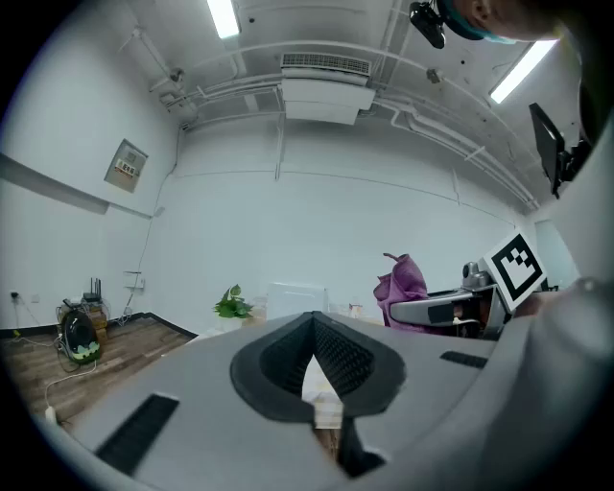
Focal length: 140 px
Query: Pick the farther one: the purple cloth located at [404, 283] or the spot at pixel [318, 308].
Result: I'd go with the spot at pixel [318, 308].
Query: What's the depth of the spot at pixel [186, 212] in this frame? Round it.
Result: Around 152 cm.
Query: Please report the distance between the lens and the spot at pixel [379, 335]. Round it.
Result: Roughly 7 cm from the viewpoint.
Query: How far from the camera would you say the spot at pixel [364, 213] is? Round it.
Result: Roughly 152 cm.
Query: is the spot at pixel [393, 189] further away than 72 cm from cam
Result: Yes.
